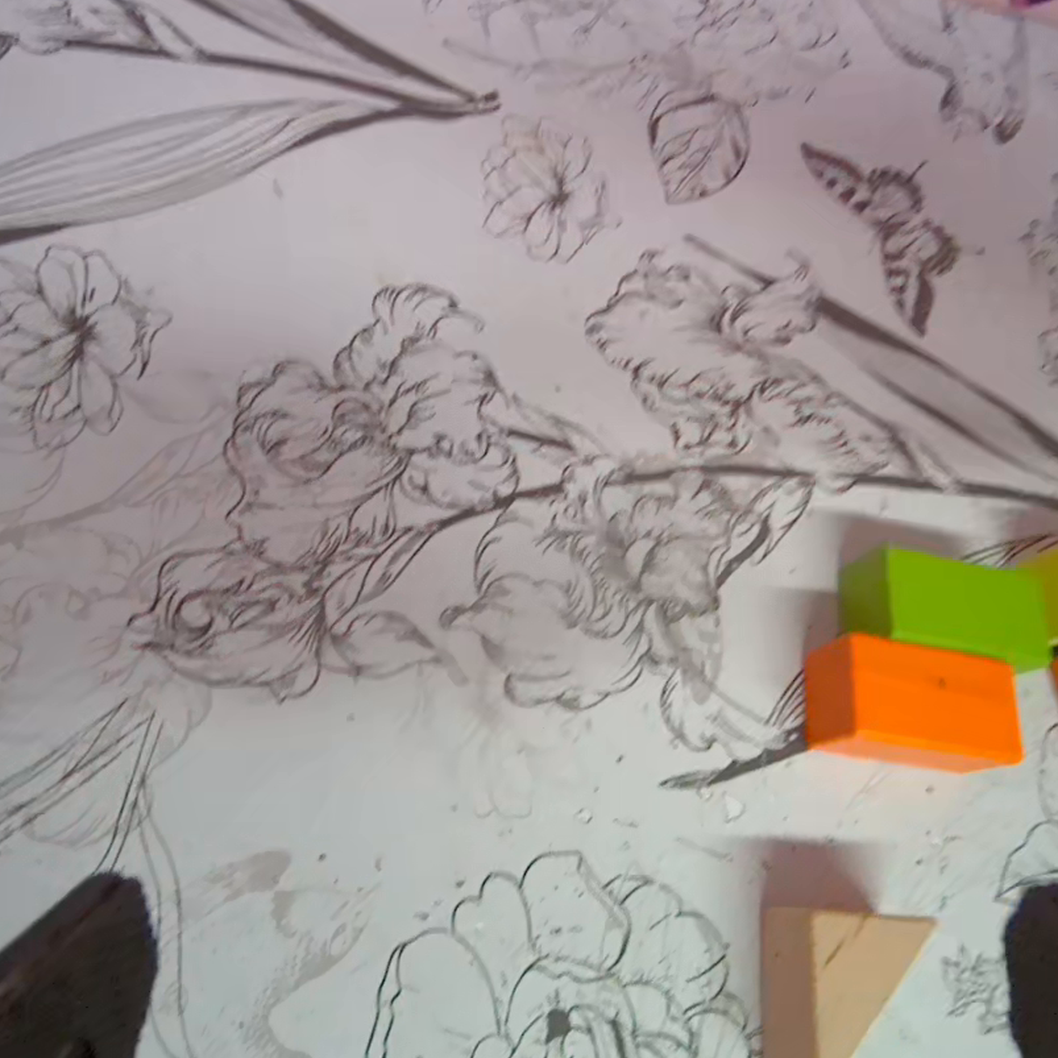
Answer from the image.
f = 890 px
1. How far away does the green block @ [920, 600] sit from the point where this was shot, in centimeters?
Roughly 29.0 centimeters.
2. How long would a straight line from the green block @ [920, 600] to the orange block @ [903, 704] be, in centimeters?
Around 3.4 centimeters, point to point.
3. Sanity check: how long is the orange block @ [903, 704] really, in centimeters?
It's about 6.8 centimeters long.
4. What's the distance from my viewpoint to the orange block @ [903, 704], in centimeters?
Looks like 27.3 centimeters.
